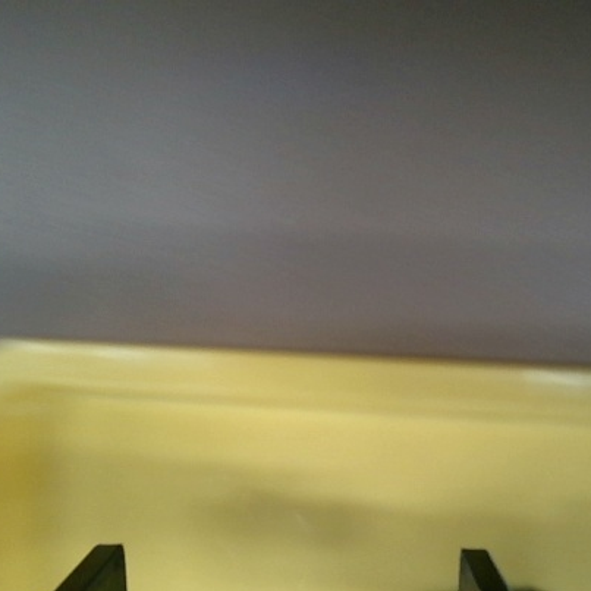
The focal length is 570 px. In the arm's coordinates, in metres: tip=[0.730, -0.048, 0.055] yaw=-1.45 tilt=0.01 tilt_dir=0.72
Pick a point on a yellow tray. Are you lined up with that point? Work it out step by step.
Yellow tray: at (294, 499)
Spot straight below the gripper: (306, 493)
Offset right in the image ~ -0.005 m
Offset up in the image ~ -0.002 m
Image right, in the arm's axes = (cos(yaw), sin(yaw)) = (cos(-1.45), sin(-1.45)) = (0.121, -0.993)
Image up, in the arm's axes = (-sin(yaw), cos(yaw)) = (0.993, 0.121)
Move = offset right * image right + offset up * image up = -0.005 * (0.121, -0.993) + (-0.002) * (0.993, 0.121) = (-0.003, 0.005) m
New position = tip + move = (0.730, -0.048) + (-0.003, 0.005) = (0.727, -0.043) m
Length of the move = sqrt((-0.003)**2 + 0.005**2) = 0.006 m
Lined up (within 0.02 m)? 0.006 < 0.02, so yes
